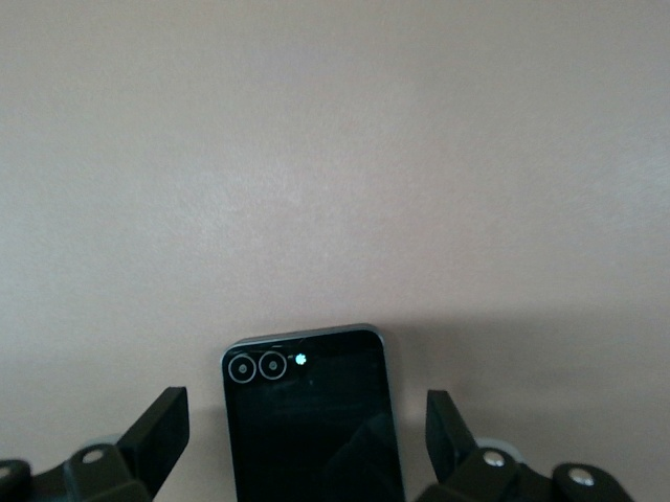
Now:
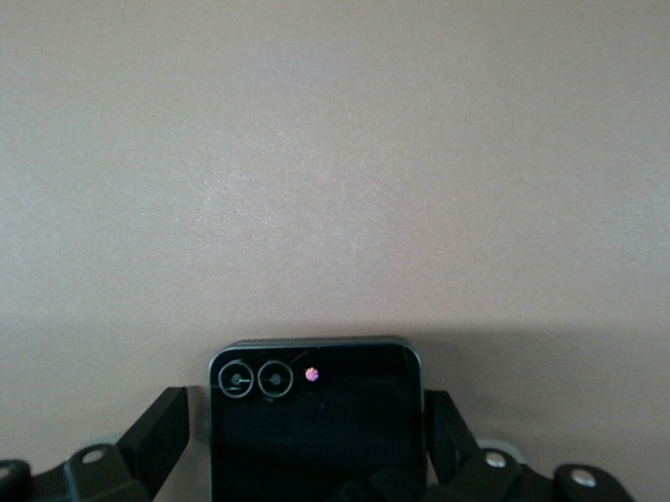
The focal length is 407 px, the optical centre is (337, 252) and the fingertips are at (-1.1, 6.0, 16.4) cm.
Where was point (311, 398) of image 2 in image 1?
[302, 377]
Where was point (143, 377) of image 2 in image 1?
[168, 375]
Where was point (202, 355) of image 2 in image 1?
[213, 353]
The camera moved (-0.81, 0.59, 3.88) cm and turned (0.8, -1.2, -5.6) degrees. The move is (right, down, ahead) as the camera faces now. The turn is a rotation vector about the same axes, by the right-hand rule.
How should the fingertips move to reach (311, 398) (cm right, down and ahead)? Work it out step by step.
In image 1: (302, 377)
Lens distortion: small, but the point shifts too little to triangulate reliably
Depth by eye ≈ 13.5 cm
Right of the camera = (x - centre x) * depth / focal length = (311 - 337) * 13.5 / 407 = -0.9 cm
Down from the camera = (y - centre y) * depth / focal length = (398 - 252) * 13.5 / 407 = 4.8 cm
Offset = (right, down, depth) - fingertips = (-0.9, 4.8, 13.5) - (-1.1, 6.0, 16.4) = (0.2, -1.2, -2.9) cm
Would closing now pinch that exact spot? maybe
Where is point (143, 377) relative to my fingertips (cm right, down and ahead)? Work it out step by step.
In image 1: (168, 375)
Lens distortion: small
With the camera's turn undone = (168, 375) rotated by (-0.8, 1.2, 5.6) degrees = (166, 363)
Disparity in x = 166 - 143 = 23 px
Pixels from centre = 166 - 337 = -171 px
Depth = (focal length * move right - pixels from centre * move ahead) / disparity = (407 * (-0.81) - (-171) * 3.88) / 23 = (-329.67 - (-663.48)) / 23 = 333.81 / 23 = 14.5 cm
Right of the camera = (x - centre x) * depth / focal length = (143 - 337) * 14.5 / 407 = -6.9 cm
Down from the camera = (y - centre y) * depth / focal length = (377 - 252) * 14.5 / 407 = 4.5 cm
Offset = (right, down, depth) - fingertips = (-6.9, 4.5, 14.5) - (-1.1, 6.0, 16.4) = (-5.8, -1.5, -1.9) cm
Would closing now pinch that exact spot? no
